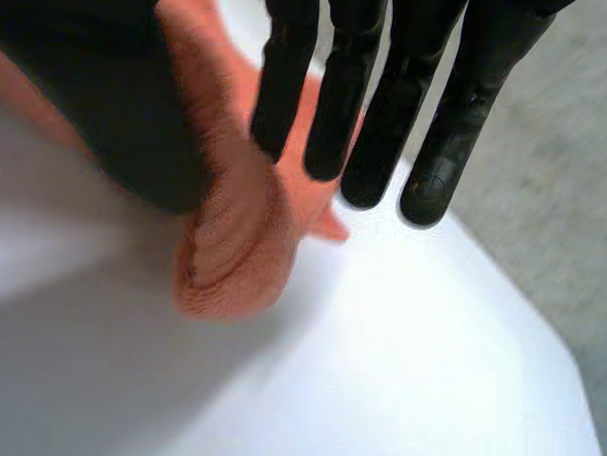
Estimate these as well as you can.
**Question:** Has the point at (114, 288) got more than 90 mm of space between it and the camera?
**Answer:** Yep.

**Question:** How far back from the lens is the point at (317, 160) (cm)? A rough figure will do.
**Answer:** 15 cm.

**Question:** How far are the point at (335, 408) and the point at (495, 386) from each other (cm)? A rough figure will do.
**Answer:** 20 cm.

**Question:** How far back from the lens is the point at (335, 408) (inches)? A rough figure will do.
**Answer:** 8 in.

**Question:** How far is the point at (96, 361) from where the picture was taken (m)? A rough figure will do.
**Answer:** 0.14 m.

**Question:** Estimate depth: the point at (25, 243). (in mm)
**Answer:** 144 mm.

